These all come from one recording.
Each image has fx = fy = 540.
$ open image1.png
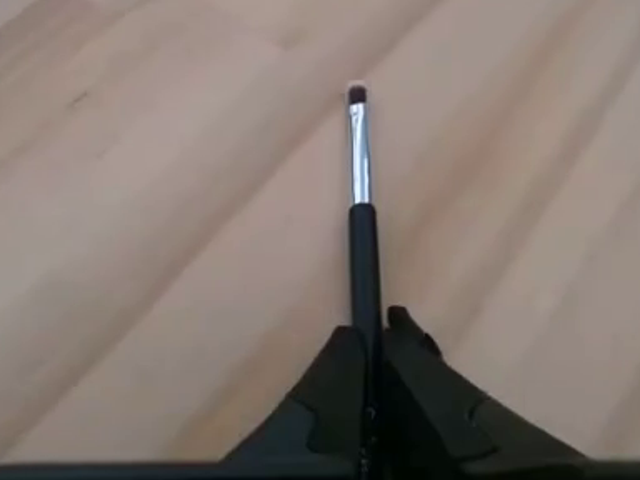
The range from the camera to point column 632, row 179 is 9 centimeters.
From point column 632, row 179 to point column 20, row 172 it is 11 centimeters.
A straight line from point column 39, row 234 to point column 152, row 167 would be 2 centimeters long.
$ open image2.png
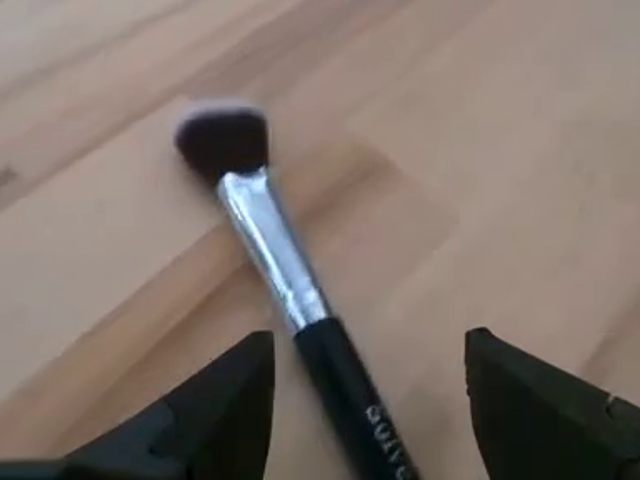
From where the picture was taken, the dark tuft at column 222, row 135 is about 15 centimeters away.
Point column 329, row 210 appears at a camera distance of 15 centimeters.
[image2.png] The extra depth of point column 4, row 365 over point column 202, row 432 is 6 centimeters.
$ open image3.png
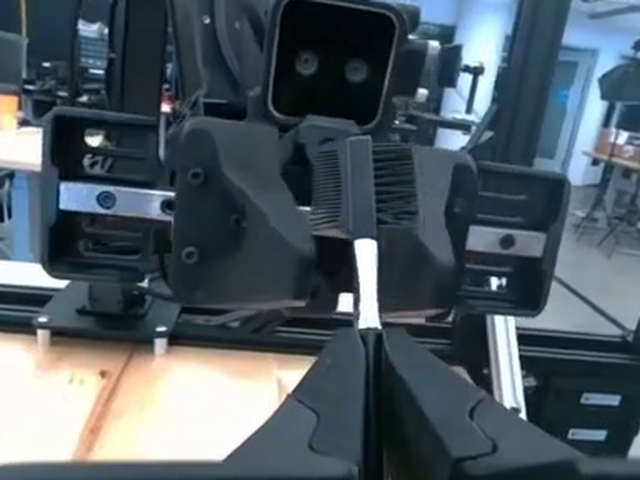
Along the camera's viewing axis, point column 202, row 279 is 17 centimeters out.
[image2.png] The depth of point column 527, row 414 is 8 centimeters.
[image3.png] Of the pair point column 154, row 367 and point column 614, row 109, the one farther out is point column 614, row 109.
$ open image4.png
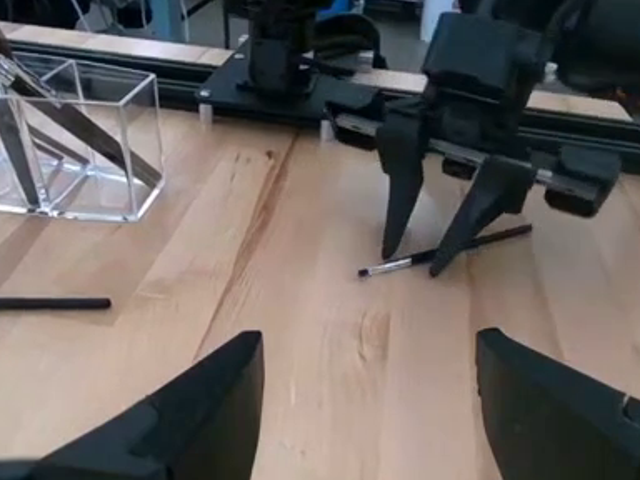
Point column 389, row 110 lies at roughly 33 centimeters from the camera.
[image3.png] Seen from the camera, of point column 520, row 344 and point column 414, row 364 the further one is point column 520, row 344.
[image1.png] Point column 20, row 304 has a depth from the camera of 8 centimeters.
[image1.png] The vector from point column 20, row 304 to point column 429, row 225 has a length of 7 centimeters.
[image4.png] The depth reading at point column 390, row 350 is 27 centimeters.
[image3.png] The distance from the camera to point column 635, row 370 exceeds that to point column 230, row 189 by 42 centimeters.
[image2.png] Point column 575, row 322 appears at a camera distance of 14 centimeters.
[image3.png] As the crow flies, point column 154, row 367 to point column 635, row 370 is 50 centimeters.
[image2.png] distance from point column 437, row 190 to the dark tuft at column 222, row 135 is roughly 6 centimeters
